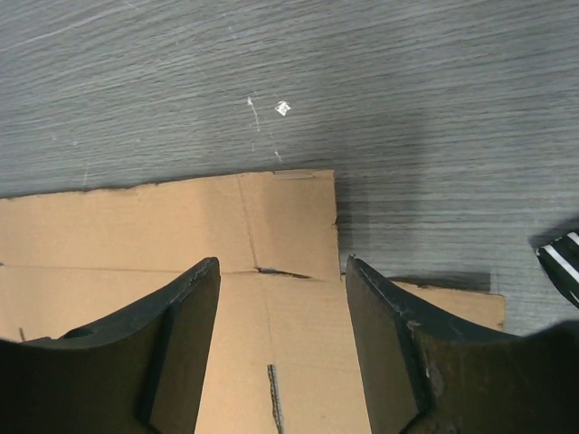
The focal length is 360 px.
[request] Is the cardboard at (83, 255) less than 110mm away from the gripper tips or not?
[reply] no
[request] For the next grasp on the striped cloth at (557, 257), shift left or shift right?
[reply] right
